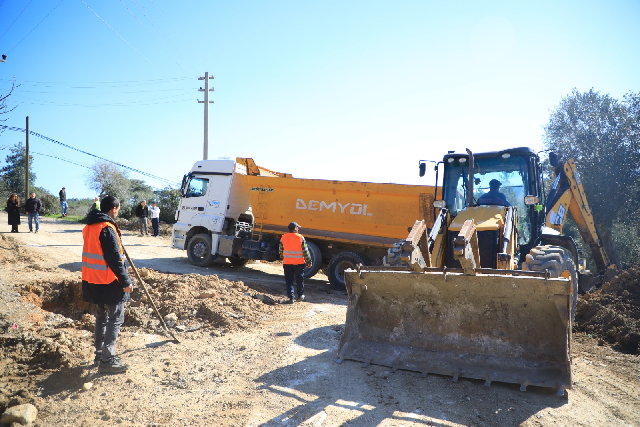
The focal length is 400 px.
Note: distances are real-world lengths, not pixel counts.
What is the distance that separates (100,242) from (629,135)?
17214 mm

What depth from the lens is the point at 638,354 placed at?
5.18 metres

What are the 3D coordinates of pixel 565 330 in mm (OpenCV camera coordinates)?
(2276, 1083, 3752)

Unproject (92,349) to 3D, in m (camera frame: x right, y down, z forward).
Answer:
(-2.60, 1.55, 4.61)

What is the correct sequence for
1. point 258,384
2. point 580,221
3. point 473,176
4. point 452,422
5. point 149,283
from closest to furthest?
point 452,422 < point 258,384 < point 473,176 < point 149,283 < point 580,221

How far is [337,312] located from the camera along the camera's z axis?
23.4 feet

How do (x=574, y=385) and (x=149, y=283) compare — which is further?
(x=149, y=283)

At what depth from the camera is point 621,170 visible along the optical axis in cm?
1430

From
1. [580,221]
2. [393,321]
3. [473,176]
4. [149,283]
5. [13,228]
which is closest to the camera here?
[393,321]

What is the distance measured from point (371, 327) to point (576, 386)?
83.4 inches

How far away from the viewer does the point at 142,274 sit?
7281mm

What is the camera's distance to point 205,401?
11.5 ft

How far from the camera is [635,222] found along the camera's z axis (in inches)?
566

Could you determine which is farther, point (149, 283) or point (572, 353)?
point (149, 283)

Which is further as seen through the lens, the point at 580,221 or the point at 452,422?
the point at 580,221

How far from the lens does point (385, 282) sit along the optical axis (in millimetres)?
4578

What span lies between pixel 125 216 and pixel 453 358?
74.4 feet

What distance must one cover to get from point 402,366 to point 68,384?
3253 millimetres

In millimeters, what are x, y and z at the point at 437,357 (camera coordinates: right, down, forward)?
(1237, 1511, 4254)

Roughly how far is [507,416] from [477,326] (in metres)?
1.03

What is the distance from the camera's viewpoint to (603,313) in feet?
20.7

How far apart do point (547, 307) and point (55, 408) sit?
4.51 metres

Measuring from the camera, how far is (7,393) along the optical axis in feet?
11.6
